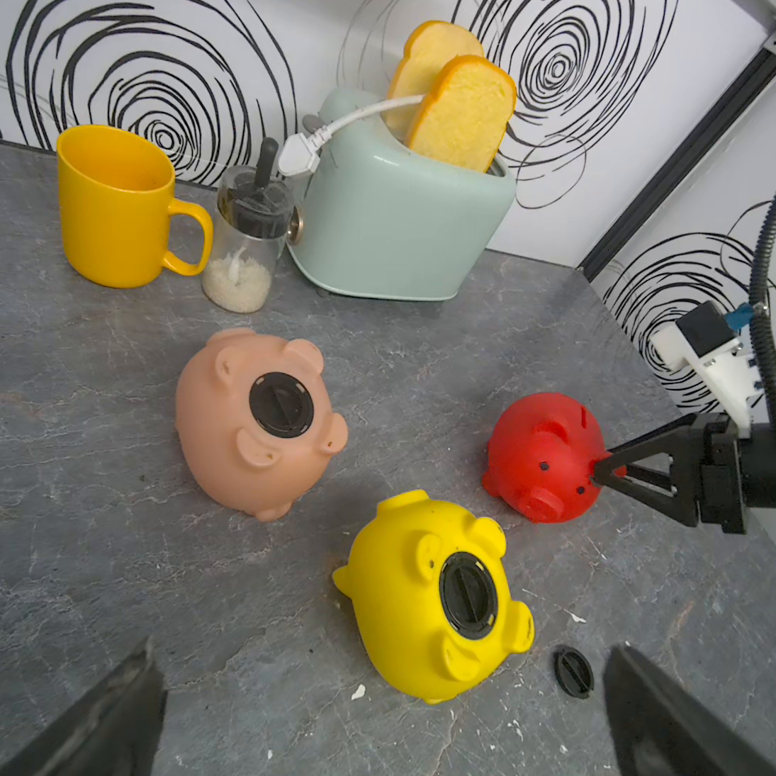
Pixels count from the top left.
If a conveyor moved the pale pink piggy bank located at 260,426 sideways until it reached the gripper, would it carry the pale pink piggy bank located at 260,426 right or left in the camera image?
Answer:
right
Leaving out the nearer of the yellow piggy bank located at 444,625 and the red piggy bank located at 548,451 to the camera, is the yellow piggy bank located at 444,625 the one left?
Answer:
no
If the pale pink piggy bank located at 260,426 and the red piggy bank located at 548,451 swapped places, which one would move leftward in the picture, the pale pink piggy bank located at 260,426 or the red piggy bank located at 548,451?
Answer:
the red piggy bank
